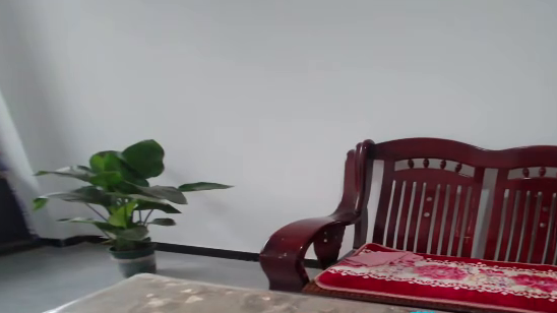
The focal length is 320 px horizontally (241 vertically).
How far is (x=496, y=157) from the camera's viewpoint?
3.857 ft

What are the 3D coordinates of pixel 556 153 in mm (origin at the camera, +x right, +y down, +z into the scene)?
(1038, -84, 1042)

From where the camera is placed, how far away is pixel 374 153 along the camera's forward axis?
1.47 m

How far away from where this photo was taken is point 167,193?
5.547ft

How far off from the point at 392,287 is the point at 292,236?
0.37 metres

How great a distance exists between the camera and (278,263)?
0.96 metres

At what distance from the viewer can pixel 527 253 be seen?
3.285 ft

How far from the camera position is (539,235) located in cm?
99.8

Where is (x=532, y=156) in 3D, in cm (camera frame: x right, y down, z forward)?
(96.1, -6.4, 109.2)

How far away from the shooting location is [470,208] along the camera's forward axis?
117.1 centimetres

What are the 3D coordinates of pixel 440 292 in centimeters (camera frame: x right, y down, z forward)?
(40.3, 48.7, 74.9)

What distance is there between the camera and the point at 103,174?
1.90 meters

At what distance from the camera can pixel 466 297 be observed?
695mm

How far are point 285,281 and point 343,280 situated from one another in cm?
16.6
